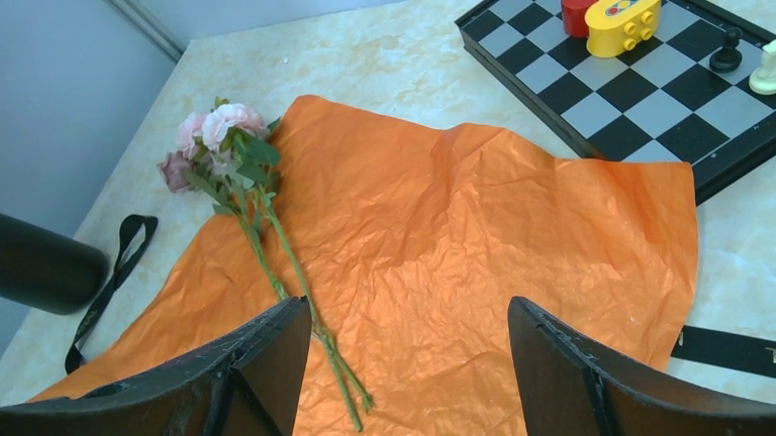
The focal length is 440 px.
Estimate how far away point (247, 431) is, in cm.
9.3
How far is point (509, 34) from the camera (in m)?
0.45
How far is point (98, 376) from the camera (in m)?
0.48
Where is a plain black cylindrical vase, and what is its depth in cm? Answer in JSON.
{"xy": [46, 267], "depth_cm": 53.4}
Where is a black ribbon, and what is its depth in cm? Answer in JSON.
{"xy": [135, 221], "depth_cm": 59.7}
